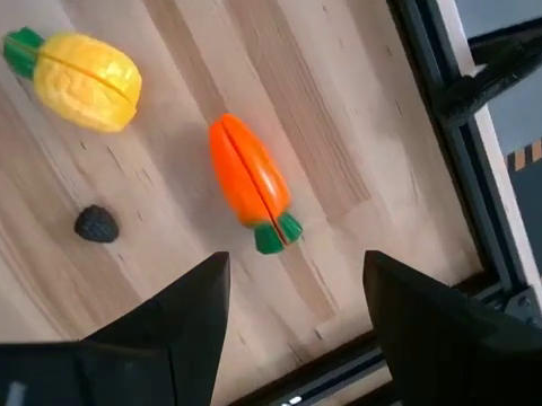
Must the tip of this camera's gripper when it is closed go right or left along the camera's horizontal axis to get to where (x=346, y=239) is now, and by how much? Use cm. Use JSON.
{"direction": "right", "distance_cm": 4.7}

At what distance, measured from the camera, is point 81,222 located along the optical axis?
0.741ft

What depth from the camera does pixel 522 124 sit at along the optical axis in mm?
1219

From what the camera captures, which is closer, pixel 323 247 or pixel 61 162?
pixel 61 162

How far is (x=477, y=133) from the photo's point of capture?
0.250 metres

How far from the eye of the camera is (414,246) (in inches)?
11.18

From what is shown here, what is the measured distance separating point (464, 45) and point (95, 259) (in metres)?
0.291

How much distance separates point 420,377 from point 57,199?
0.789 feet

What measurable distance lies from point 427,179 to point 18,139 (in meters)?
0.280

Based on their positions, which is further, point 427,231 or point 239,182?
point 427,231

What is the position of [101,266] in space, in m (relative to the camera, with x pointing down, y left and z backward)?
(0.045, 0.119, -0.253)

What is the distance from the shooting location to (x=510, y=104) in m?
1.196

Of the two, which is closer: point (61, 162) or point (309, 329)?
point (61, 162)

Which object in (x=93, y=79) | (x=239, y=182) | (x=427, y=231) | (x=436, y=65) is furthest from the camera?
(x=427, y=231)

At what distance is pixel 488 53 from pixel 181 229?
9.65 inches

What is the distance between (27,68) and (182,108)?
8.7 centimetres

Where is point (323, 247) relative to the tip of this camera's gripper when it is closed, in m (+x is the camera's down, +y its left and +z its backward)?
(0.015, -0.030, -0.165)

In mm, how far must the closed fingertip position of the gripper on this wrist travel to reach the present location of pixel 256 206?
116

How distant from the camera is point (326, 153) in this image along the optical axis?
0.846 ft

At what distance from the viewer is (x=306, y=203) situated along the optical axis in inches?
10.40

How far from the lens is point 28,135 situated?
0.228 metres

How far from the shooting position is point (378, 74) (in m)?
0.250

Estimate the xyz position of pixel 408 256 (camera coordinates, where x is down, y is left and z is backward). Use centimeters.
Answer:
(4.2, -10.6, -28.5)

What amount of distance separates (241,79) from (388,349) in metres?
0.195

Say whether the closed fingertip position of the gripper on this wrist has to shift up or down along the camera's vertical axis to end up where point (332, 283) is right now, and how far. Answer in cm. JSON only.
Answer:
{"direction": "down", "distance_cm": 4.3}

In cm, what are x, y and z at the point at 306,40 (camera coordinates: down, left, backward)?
(-10.6, -2.3, -23.8)

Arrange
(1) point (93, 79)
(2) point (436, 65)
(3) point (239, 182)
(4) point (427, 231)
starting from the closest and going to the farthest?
(1) point (93, 79) < (3) point (239, 182) < (2) point (436, 65) < (4) point (427, 231)
